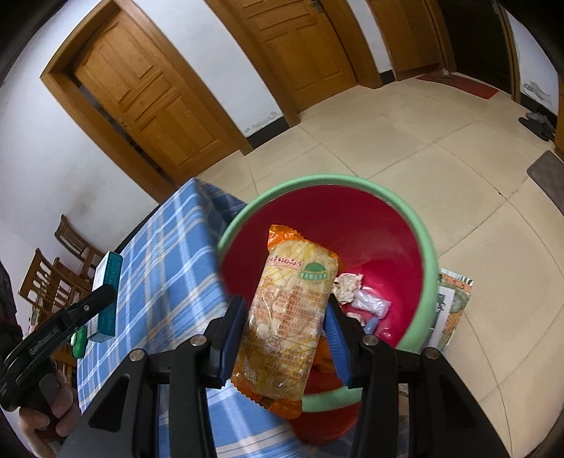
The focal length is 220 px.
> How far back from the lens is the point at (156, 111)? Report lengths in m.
1.37m.
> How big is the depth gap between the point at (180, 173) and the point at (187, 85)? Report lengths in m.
0.67m.
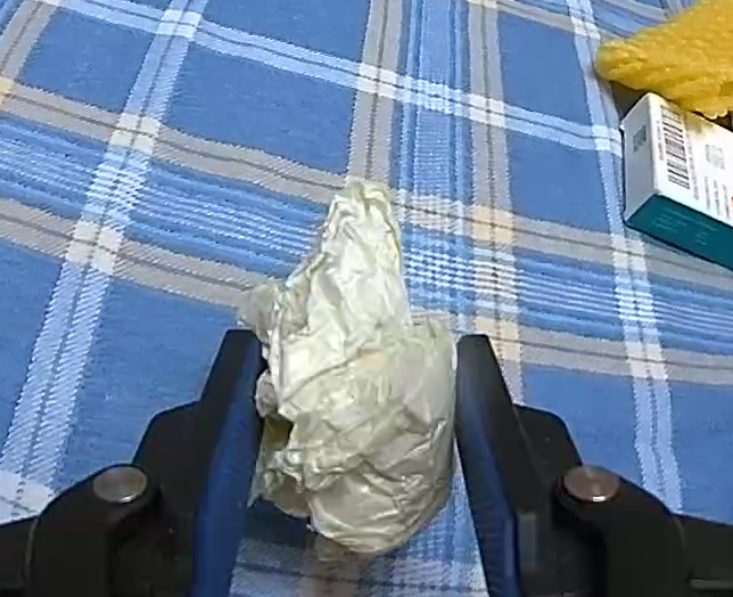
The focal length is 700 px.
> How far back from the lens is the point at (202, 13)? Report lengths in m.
0.21m.
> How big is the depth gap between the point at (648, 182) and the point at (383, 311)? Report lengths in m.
0.09m.
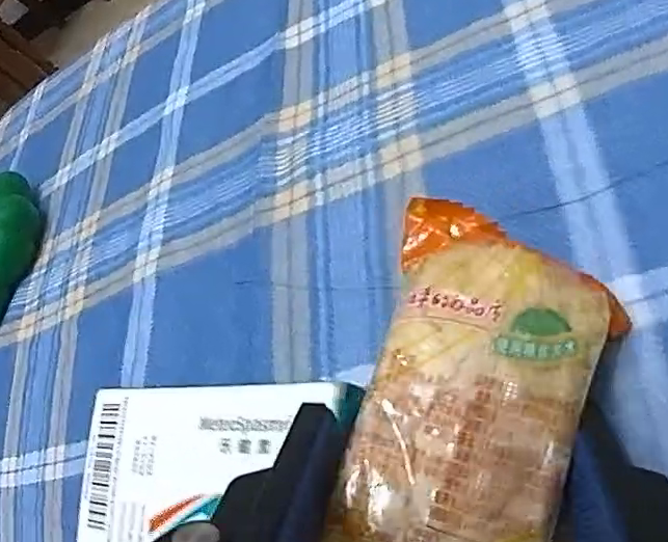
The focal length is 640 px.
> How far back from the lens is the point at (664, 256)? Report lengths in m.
0.13m.
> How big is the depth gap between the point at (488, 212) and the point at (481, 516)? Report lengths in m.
0.06m.
